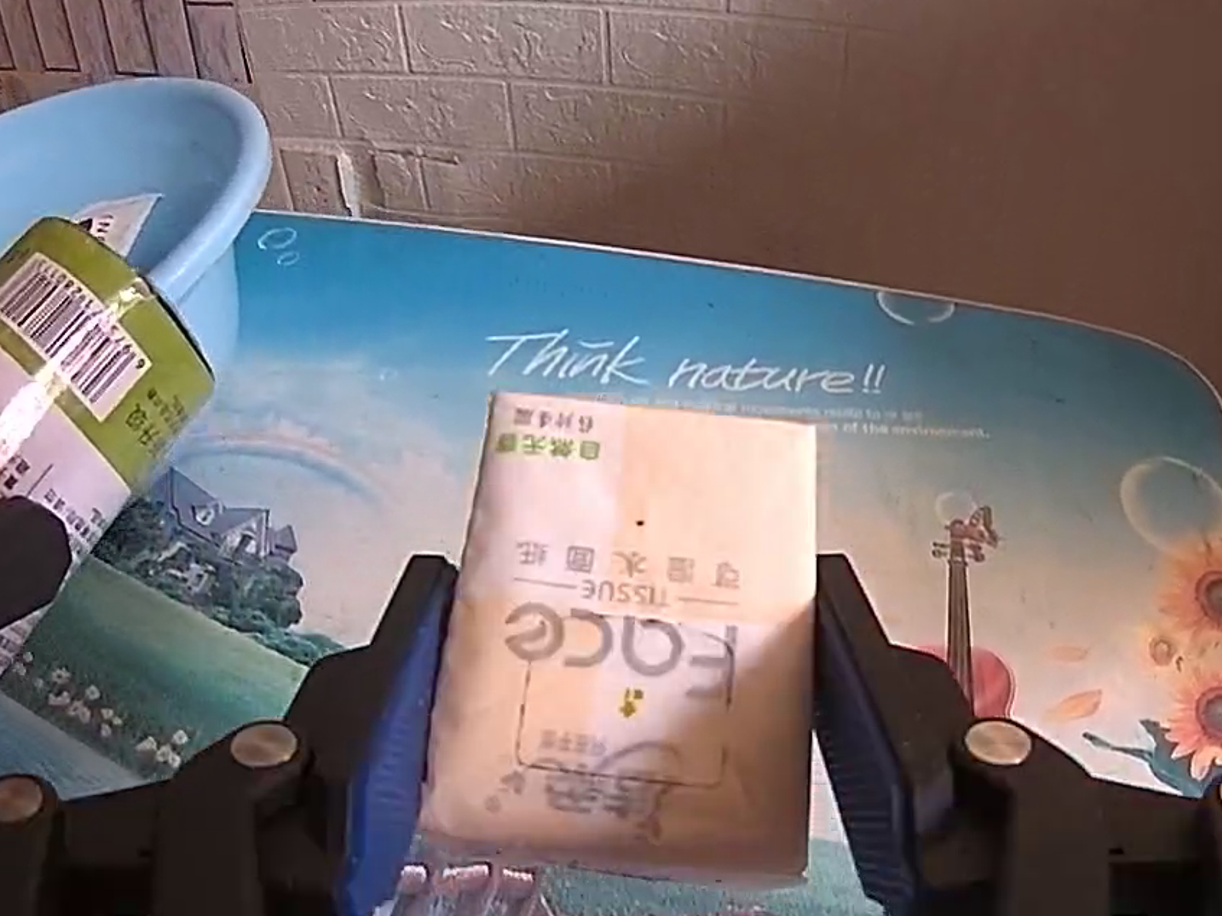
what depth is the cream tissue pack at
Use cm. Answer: 10.4
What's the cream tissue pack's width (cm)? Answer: 4.5
